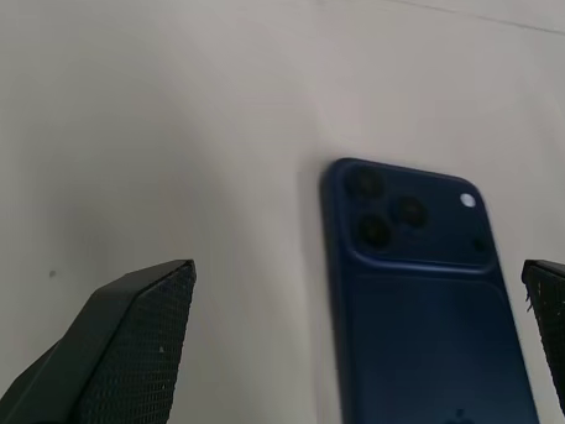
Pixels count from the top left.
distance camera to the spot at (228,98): 194 mm
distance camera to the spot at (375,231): 181 mm
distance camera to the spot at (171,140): 177 mm
